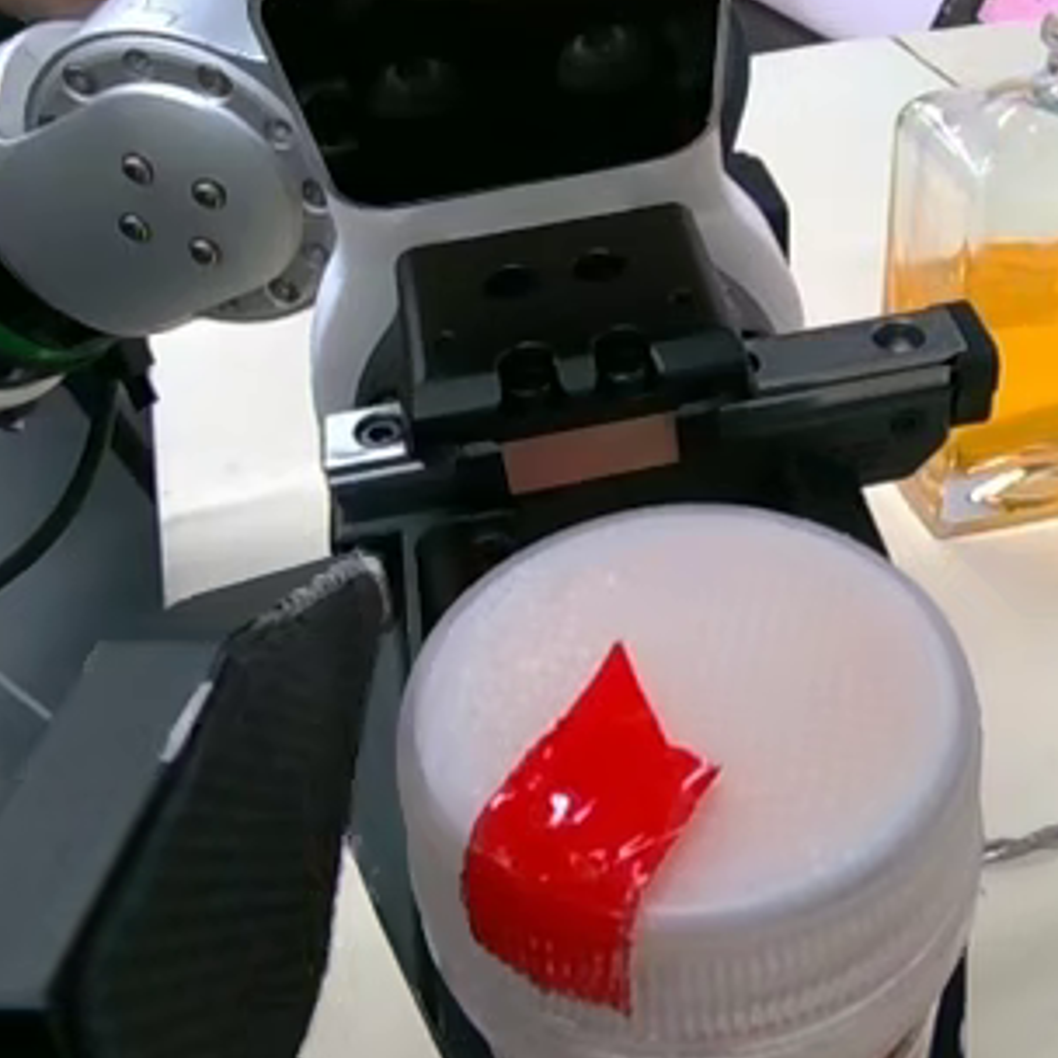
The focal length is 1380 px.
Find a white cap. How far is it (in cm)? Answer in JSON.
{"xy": [690, 753], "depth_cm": 8.1}
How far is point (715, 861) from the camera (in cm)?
7.6
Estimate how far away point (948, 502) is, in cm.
40.3
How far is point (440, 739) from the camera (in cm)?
8.1
